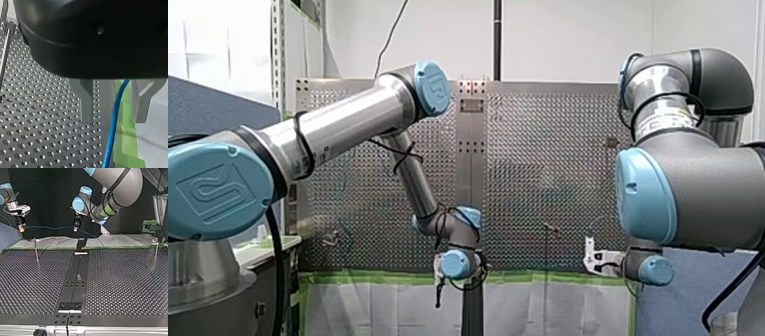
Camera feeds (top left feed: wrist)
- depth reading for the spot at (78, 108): 20.9 in
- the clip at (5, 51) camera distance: 17.4 in
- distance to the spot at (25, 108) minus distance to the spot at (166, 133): -3.7 in
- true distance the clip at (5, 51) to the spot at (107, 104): 8.9 in
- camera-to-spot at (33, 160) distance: 15.2 in
